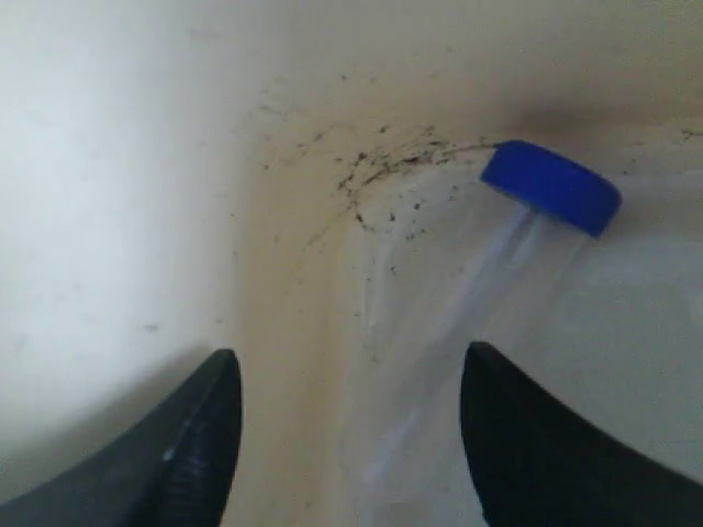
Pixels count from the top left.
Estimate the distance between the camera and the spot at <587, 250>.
around 0.156 meters
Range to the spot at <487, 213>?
around 0.166 meters
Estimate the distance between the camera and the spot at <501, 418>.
around 0.091 meters
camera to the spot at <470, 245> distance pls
around 0.168 meters
